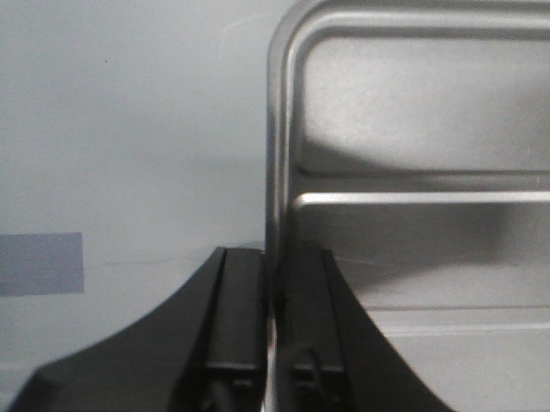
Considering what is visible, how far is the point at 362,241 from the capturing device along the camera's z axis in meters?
0.13

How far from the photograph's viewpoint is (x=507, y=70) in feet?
0.41

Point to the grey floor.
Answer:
(130,130)

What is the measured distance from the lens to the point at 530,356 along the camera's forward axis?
0.16m

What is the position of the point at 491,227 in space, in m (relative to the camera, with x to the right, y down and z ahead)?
(0.072, 0.012, 0.136)

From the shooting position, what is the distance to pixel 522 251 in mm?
140

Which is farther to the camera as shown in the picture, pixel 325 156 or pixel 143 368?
pixel 325 156

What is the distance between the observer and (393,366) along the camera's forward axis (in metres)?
0.07

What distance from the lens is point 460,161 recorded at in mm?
131

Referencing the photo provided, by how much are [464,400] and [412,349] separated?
0.04 metres

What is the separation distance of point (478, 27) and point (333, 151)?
0.169 ft

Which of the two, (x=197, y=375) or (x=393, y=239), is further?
(x=393, y=239)

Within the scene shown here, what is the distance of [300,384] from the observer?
0.07m

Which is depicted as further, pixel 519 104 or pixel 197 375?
pixel 519 104

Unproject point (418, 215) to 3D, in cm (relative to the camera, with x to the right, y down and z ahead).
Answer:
(4.7, 0.9, 13.2)

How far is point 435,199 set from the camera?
13.0 centimetres

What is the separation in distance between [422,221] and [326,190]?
3.3 centimetres

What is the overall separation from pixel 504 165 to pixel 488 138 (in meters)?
0.01
